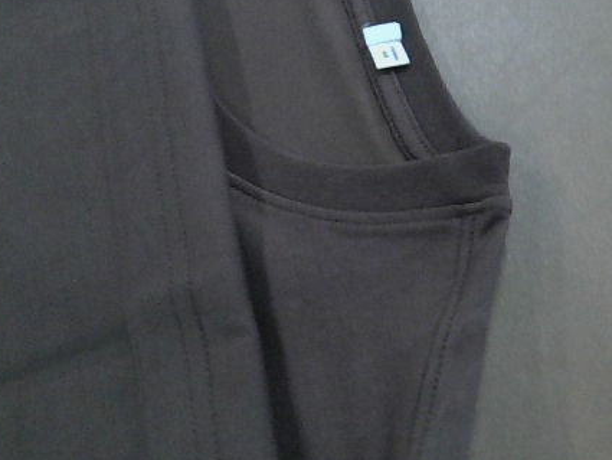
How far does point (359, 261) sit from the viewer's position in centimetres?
21.2

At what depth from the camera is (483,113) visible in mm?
229

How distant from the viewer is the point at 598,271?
0.203m

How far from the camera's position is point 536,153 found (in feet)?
0.724

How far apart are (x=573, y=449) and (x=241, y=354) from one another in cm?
10.1

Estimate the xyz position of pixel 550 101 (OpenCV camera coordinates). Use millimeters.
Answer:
(85, -45, 227)

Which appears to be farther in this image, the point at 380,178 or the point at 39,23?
the point at 39,23

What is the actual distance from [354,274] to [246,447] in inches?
2.41

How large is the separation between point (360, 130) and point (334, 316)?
0.215 ft

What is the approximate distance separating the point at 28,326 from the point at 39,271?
0.019 meters

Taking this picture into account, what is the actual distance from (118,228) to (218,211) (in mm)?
36

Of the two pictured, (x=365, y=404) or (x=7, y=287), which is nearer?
(x=365, y=404)

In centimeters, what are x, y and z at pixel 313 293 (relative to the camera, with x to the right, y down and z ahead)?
(0.2, 2.0, 21.1)

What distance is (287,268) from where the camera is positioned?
0.215 m

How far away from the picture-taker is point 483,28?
24.1 cm

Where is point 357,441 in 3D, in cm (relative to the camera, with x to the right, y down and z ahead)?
(1.5, 6.1, 19.0)

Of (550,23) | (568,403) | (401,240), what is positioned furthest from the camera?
(550,23)

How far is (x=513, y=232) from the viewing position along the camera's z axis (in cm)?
21.1

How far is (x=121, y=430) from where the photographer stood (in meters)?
0.206

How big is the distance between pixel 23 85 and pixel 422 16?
0.505 feet

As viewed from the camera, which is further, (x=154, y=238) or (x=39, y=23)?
(x=39, y=23)

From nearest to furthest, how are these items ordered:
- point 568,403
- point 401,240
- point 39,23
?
point 568,403
point 401,240
point 39,23

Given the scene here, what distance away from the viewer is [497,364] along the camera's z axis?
196 mm
